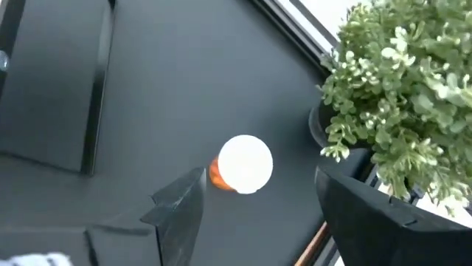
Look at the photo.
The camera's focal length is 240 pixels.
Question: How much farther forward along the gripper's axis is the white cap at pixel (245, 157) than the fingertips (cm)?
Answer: About 7.4 cm.

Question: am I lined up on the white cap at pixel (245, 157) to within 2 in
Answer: Yes.

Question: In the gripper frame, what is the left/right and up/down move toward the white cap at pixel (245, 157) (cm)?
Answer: 0.4 cm to the left, then 2.8 cm down.

